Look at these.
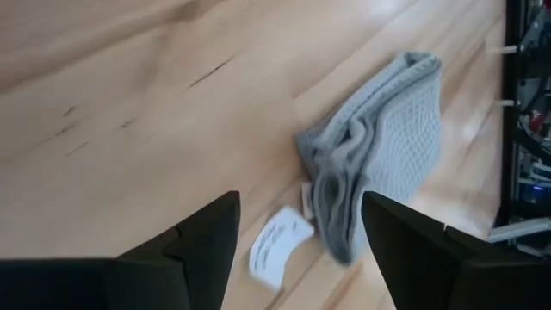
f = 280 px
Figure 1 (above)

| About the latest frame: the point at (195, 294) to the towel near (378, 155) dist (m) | 0.165 |
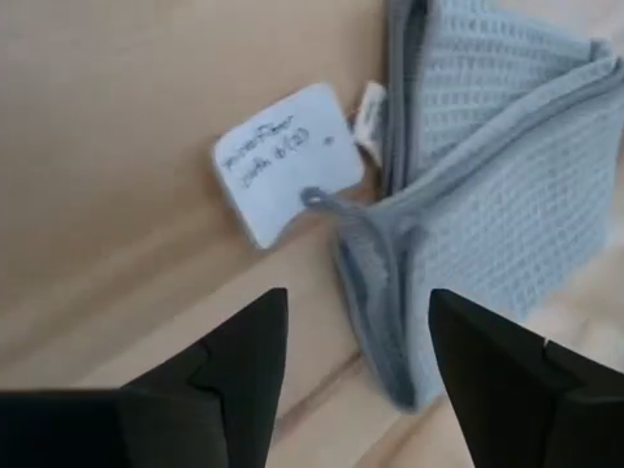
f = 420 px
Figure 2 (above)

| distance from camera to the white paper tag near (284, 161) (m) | 0.132 |
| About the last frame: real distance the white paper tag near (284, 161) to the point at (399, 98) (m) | 0.053 |
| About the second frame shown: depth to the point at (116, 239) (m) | 0.108 |
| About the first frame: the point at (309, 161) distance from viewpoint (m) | 0.180 |
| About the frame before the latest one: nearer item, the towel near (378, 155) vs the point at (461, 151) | towel near (378, 155) |
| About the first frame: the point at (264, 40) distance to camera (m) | 0.150 |
